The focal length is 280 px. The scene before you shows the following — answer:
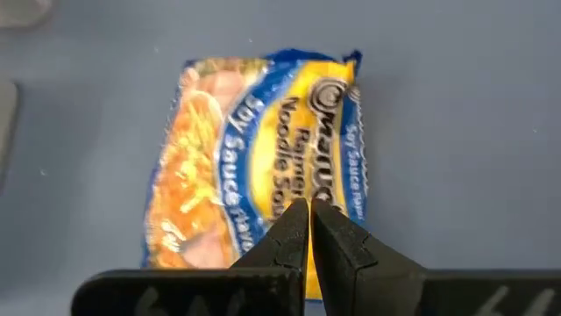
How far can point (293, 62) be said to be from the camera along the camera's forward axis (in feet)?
0.477

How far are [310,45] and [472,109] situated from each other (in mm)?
100

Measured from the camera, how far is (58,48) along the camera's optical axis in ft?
0.755

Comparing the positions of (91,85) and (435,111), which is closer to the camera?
(435,111)

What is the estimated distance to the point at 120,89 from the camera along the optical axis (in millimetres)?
206

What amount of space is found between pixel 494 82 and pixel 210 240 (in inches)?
6.62

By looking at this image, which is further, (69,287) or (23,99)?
(23,99)

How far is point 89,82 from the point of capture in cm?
21.4

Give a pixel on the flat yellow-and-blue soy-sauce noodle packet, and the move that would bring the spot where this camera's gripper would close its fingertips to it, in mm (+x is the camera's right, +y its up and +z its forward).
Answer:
(262,158), offset (-20, 20, 25)

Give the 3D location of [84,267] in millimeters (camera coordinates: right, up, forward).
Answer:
(-127, -68, 180)

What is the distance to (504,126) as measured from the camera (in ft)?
0.475

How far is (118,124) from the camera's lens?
0.653ft

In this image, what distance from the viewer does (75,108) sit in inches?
8.31

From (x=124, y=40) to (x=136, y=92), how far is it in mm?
48

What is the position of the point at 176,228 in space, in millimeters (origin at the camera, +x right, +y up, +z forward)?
(-52, -33, 138)

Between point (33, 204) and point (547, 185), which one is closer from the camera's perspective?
point (547, 185)

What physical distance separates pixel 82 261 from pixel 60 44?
0.176 m

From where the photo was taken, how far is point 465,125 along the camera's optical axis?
14.9 centimetres
